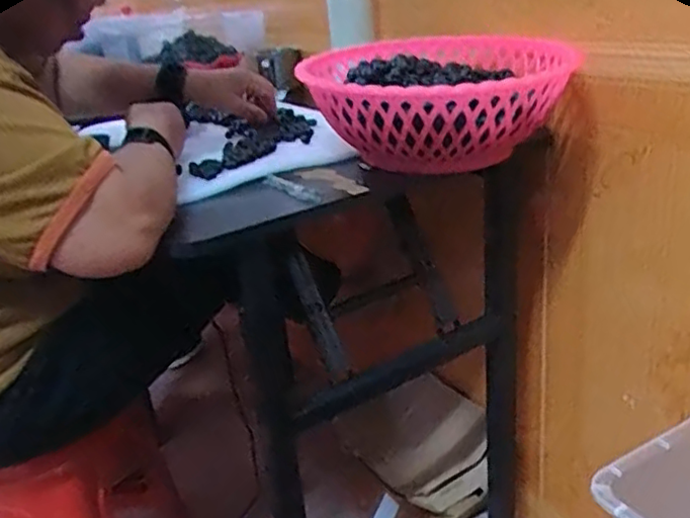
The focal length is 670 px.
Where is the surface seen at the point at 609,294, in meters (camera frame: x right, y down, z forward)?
(0.335, 0.045, 0.842)

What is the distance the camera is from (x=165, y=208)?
2.039ft

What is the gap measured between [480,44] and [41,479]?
766 mm

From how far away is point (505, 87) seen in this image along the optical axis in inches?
24.43

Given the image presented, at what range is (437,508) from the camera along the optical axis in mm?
1039

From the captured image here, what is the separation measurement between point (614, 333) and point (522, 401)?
0.20 meters

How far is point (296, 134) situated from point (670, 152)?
0.46m

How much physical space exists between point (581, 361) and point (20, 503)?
0.73 m

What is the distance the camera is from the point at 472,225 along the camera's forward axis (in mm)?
862

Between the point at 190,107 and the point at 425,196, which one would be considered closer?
the point at 425,196

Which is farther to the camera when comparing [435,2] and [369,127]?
[435,2]

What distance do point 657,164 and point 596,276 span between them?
179 mm

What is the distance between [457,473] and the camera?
1.05 metres

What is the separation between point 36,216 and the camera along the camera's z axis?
0.53 meters

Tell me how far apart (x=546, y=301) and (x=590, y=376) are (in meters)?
0.12

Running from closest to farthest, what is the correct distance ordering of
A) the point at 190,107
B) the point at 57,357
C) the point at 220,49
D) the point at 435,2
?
the point at 57,357 < the point at 190,107 < the point at 435,2 < the point at 220,49

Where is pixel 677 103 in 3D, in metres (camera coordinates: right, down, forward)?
(0.337, -0.157, 0.673)

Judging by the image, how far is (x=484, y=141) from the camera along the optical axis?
2.185 feet

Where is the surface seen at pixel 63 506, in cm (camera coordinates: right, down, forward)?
(-34.8, 30.6, 82.2)

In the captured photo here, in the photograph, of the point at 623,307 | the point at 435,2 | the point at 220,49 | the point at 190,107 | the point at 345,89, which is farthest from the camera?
the point at 220,49

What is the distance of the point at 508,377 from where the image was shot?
37.59 inches

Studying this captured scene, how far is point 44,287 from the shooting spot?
69.0 cm

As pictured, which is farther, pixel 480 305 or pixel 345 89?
pixel 480 305
